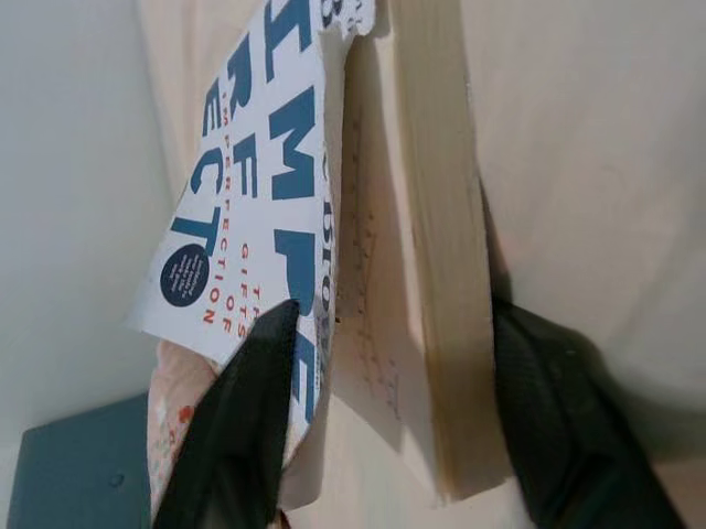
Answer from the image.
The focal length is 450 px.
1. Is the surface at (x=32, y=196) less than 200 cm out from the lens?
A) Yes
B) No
A
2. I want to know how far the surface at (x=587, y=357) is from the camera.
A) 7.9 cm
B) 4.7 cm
A
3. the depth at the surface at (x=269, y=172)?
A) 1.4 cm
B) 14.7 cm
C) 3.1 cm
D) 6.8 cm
B
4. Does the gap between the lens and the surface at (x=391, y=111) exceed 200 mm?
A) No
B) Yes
A
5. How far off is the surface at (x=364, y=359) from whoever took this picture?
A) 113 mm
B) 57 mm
A
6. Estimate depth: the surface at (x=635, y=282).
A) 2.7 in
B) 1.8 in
A
